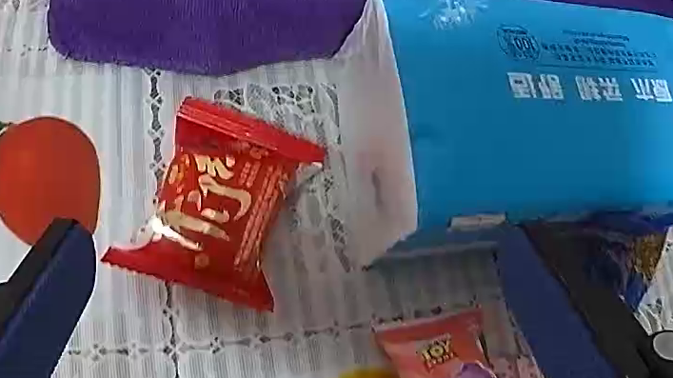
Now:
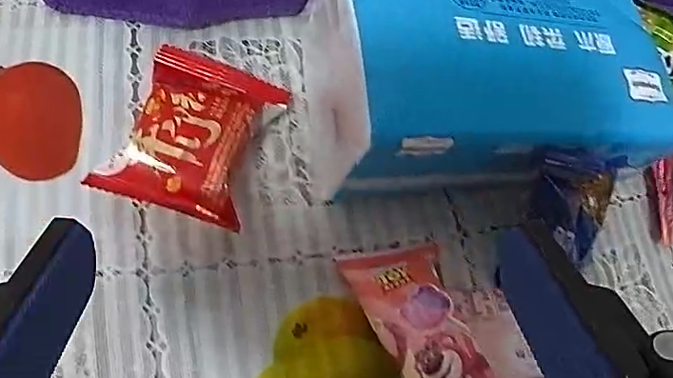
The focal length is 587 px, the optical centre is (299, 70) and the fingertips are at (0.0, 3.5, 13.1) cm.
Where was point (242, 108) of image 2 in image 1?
[274, 172]
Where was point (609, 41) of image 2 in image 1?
[666, 87]
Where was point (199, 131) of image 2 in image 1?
[228, 202]
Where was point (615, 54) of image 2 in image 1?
[672, 102]
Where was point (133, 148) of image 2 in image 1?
[157, 221]
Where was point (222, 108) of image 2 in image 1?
[252, 174]
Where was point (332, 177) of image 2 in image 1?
[372, 243]
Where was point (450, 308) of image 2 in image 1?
out of view
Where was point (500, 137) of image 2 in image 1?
[554, 203]
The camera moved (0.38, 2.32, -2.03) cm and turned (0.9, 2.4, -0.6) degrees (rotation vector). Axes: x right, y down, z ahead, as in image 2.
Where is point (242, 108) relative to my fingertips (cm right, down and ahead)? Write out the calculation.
Match in image 1: (274, 172)
Lens distortion: small
With the camera's turn undone = (274, 172) rotated by (-0.9, -2.4, 0.6) degrees = (248, 181)
Disparity in y = 181 - 108 = 73 px
Pixels from centre = 181 - 70 = 111 px
Depth = (focal length × move down - pixels from centre × move ahead) / disparity = (587 × 2.32 - 111 × (-2.03)) / 73 = (1361.84 - (-225.33)) / 73 = 1587.17 / 73 = 21.7 cm
Right of the camera = (x - centre x) × depth / focal length = (242 - 299) × 21.7 / 587 = -2.1 cm
Down from the camera = (y - centre y) × depth / focal length = (108 - 70) × 21.7 / 587 = 1.4 cm
From the fingertips = (right, down, depth) - fingertips = (-2.1, 1.4, 21.7) - (0.0, 3.5, 13.1) = (-2.1, -2.1, 8.6) cm
Between the fingers? no
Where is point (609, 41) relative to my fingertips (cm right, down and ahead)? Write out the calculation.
Match in image 1: (666, 87)
Lens distortion: too large to triangulate
Depth ≈ 22.2 cm
Right of the camera ≈ 13.1 cm
Down from the camera ≈ -1.2 cm
From the fingertips = (right, down, depth) - fingertips = (13.1, -1.2, 22.2) - (0.0, 3.5, 13.1) = (13.1, -4.7, 9.1) cm
Between the fingers? no
